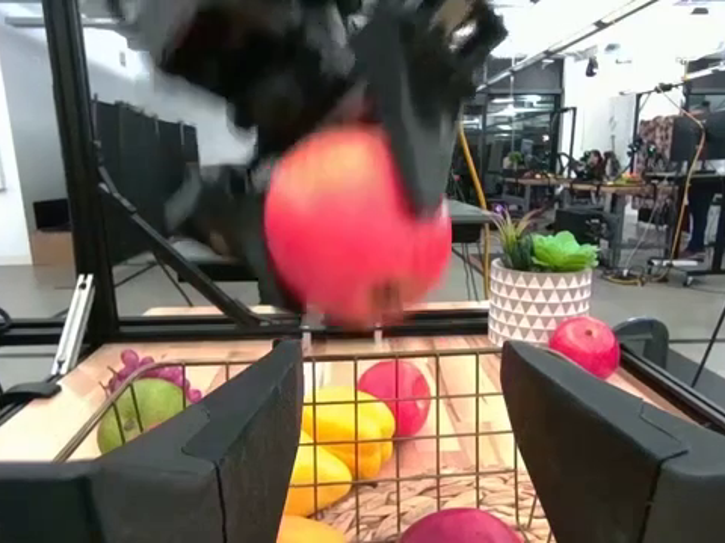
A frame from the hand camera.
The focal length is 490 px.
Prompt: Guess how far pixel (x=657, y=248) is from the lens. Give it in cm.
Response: 469.3

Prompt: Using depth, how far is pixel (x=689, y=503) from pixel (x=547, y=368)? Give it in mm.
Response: 36

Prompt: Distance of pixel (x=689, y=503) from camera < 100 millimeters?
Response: Yep.

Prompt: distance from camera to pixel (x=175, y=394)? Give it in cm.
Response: 42.9

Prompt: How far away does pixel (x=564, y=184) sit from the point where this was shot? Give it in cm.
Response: 510.3

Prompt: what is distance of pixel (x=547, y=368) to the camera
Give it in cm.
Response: 8.8

